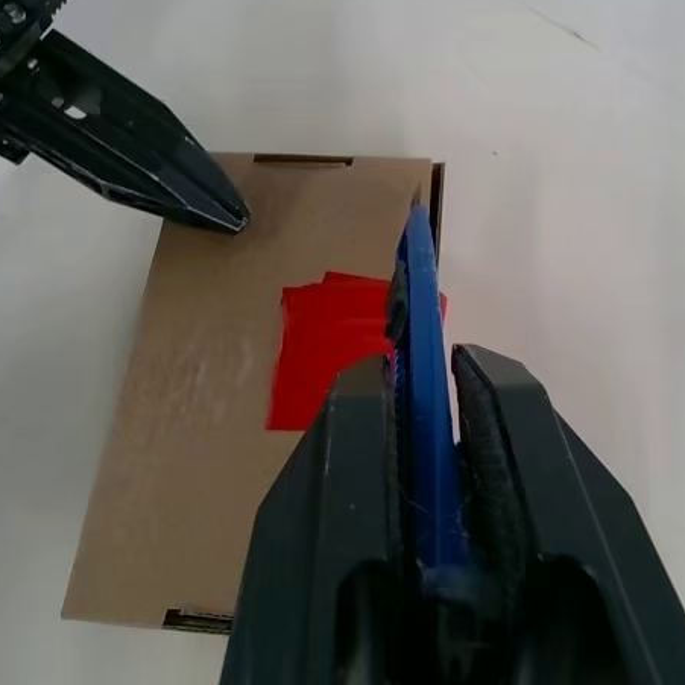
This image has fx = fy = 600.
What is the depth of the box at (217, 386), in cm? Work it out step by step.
True size ≈ 15.0 cm
Endpoints: (92, 621), (340, 158)
Size in pixels = √((340 - 92)² + (621 - 158)²) = 525 px
Distance = focal length · true size / size in pixels = 600 · 15.0 / 525 = 17.1 cm
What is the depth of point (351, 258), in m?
0.18
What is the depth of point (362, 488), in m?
0.06
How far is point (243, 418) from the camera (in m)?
0.16
